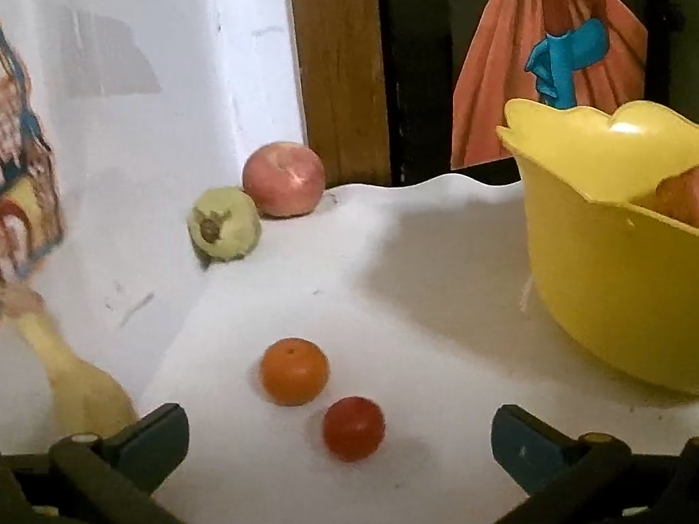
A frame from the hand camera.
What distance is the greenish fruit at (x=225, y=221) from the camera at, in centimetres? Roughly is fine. 33 centimetres
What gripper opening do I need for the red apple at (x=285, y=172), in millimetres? 67 millimetres
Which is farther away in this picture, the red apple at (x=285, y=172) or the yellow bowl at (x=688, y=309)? the red apple
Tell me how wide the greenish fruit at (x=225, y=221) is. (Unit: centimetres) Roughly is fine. 5 centimetres
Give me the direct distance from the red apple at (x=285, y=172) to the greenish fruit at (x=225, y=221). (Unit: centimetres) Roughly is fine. 8 centimetres
